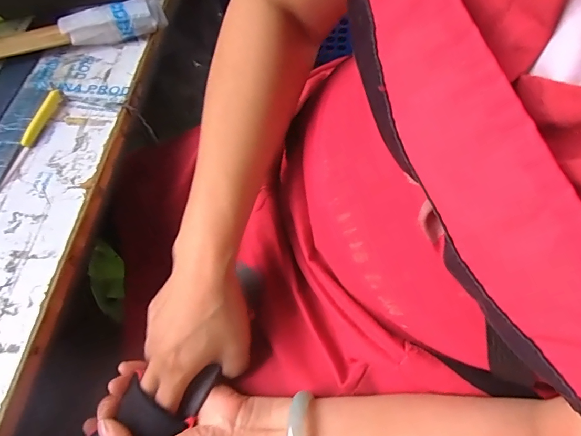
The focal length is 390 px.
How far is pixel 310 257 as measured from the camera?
31.4cm

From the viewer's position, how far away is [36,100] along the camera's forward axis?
435mm

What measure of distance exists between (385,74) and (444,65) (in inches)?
1.28

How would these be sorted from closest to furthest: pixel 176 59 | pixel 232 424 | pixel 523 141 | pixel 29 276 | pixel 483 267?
1. pixel 523 141
2. pixel 483 267
3. pixel 232 424
4. pixel 29 276
5. pixel 176 59

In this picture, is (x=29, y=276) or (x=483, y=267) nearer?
(x=483, y=267)

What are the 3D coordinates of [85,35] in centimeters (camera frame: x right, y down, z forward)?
(-24.6, -21.9, 46.4)

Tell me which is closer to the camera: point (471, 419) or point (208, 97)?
point (471, 419)

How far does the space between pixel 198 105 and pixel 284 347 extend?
0.647m

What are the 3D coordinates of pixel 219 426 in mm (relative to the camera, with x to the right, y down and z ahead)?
(-54, 159, 295)

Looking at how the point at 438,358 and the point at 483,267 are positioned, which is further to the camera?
the point at 438,358

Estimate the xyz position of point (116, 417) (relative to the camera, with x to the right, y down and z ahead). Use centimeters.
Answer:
(-13.5, 15.5, 30.1)

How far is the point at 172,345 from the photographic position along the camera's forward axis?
298 mm

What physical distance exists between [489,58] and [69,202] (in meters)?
0.367

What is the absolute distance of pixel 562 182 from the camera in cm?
13.7

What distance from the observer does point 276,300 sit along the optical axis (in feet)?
1.130

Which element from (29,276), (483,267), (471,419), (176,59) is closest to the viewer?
(483,267)

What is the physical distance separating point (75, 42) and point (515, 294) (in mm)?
524

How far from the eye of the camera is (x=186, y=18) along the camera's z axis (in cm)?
76.6

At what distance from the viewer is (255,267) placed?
1.190 ft

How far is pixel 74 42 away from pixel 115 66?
5.5 cm

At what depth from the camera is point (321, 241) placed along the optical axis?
306 mm

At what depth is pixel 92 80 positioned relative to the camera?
452 millimetres

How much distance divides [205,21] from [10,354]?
0.720 m
